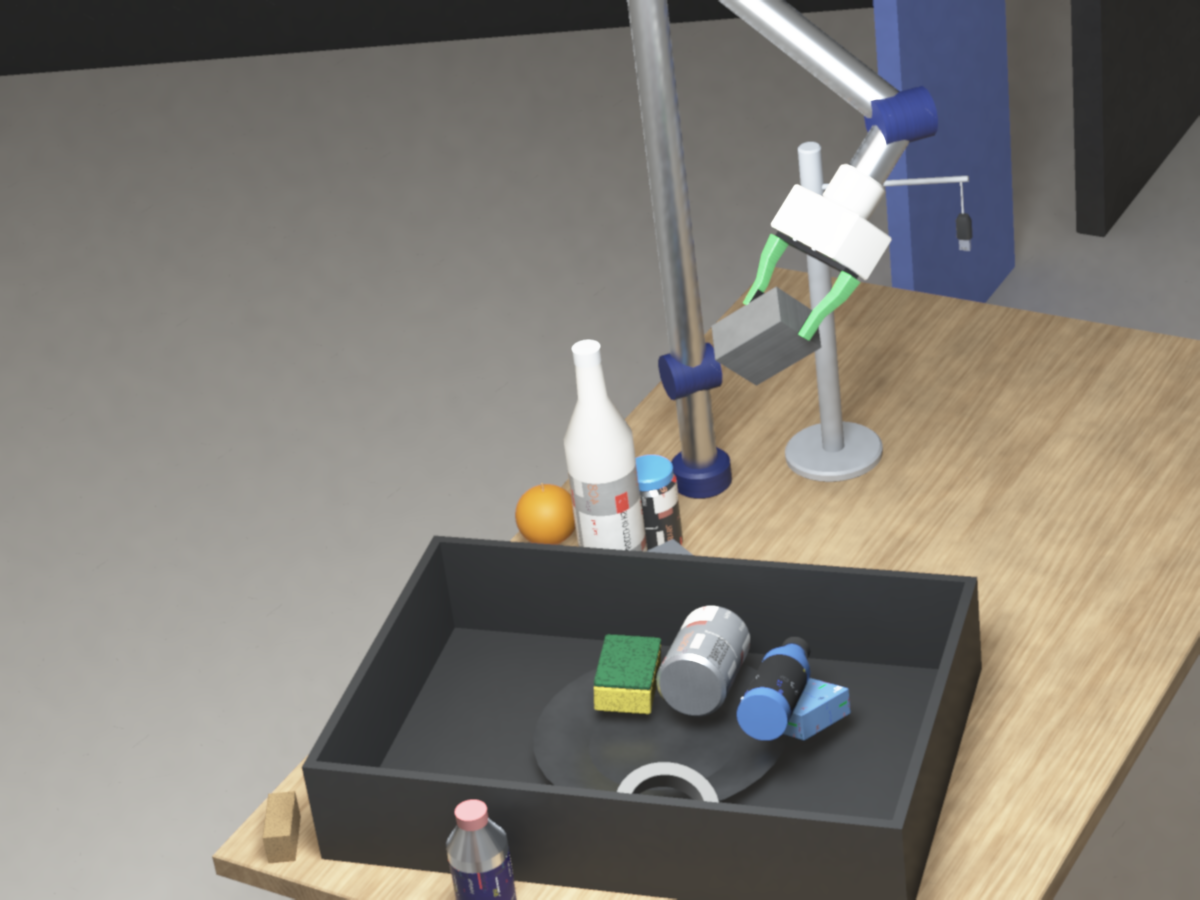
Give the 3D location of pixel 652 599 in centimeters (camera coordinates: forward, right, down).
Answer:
(305.3, 5.7, 16.1)

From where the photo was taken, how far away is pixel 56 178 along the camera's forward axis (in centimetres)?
576.6

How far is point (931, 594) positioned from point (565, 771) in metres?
0.422

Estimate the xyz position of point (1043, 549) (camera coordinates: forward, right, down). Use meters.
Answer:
(3.160, 0.495, 0.111)

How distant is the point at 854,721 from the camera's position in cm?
293.8

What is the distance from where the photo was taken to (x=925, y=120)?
2.890m

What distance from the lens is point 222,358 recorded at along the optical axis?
5.074 m

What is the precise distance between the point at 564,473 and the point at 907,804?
80.41 inches

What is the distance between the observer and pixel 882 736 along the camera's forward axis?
2.912m

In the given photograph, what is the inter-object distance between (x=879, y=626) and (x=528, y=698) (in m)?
0.382

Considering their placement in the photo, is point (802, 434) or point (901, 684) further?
point (802, 434)

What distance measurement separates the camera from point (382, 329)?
5.097 meters

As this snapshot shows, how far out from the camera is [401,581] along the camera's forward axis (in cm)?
442.5

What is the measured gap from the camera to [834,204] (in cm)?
288.4

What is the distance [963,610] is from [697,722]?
304 millimetres

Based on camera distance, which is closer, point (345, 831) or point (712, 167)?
point (345, 831)

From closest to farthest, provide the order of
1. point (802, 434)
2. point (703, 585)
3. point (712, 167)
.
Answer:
point (703, 585)
point (802, 434)
point (712, 167)

